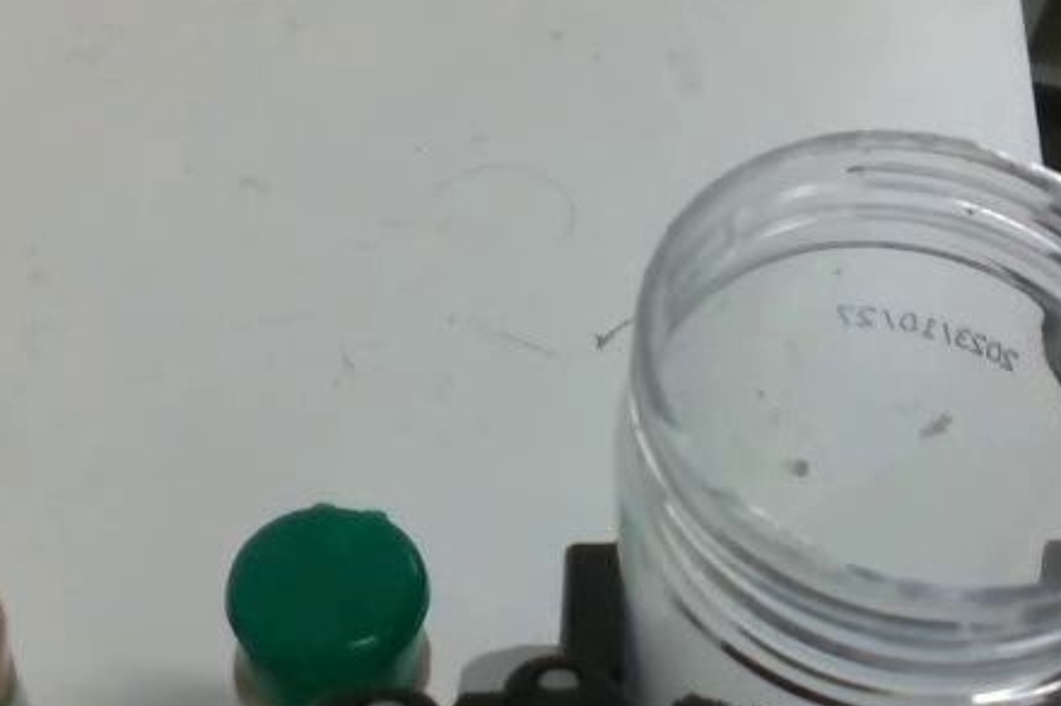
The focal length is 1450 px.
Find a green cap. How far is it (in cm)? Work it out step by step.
Pixel: (329, 581)
Endpoints: (235, 631), (424, 575)
Apparent span = sqrt((424 - 235)^2 + (631 - 575)^2) = 197 px
Actual span ≈ 3.4 cm
Depth = focal length * actual span / apparent span = 1450 * 3.4 / 197 = 25.0 cm
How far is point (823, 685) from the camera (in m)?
0.149
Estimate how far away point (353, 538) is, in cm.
26.8
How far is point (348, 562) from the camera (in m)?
0.264
